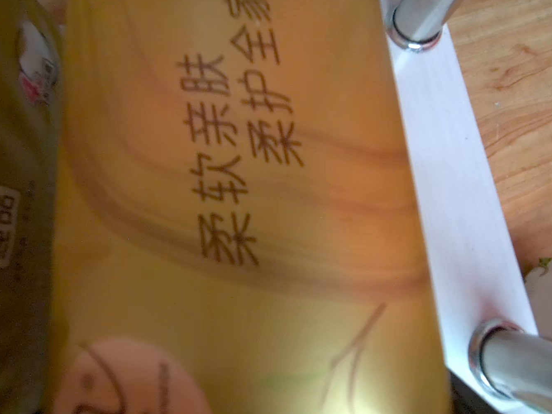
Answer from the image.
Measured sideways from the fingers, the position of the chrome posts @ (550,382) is 3.9 in right.
